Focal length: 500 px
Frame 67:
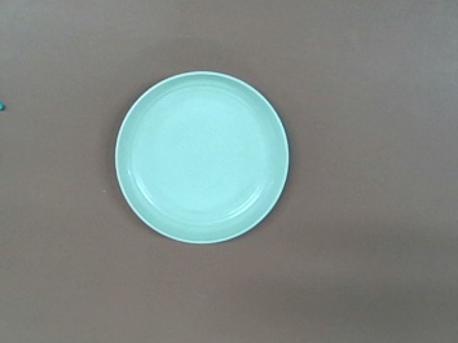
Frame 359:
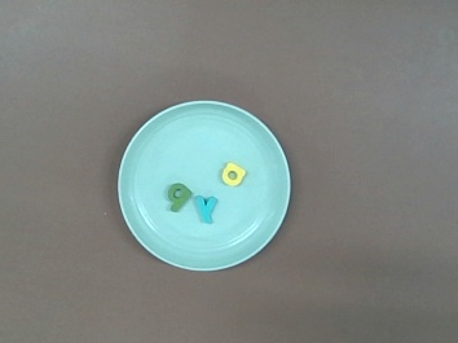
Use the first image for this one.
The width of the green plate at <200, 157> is 19.9 centimeters.
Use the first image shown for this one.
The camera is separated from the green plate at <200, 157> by 59.1 centimeters.
